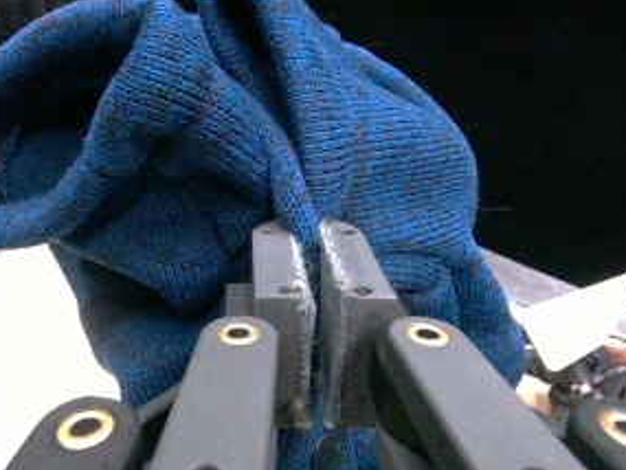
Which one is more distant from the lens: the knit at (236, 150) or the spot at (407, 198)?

The spot at (407, 198), by depth.

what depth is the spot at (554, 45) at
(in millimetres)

843 millimetres from the camera.

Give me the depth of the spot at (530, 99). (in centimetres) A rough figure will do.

Its depth is about 90 centimetres.

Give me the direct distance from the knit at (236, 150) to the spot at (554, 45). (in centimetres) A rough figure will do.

About 91 centimetres apart.

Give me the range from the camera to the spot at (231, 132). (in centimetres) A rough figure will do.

I'd estimate 10 centimetres.

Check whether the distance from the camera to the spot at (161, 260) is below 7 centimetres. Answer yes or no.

no

